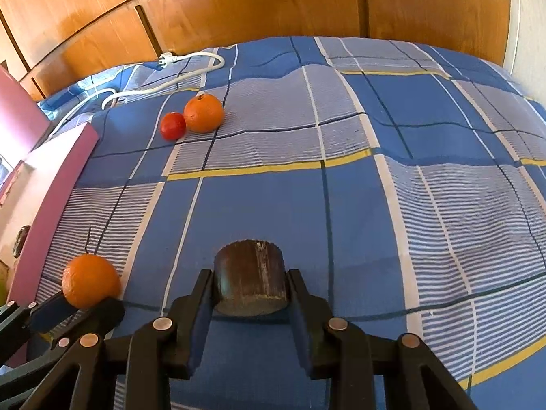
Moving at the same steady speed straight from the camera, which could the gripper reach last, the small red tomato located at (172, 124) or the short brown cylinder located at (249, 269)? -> the small red tomato
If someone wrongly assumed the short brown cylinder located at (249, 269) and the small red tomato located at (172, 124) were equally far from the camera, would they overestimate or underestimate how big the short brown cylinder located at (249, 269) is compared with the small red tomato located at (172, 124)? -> overestimate
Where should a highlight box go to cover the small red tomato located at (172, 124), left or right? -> left
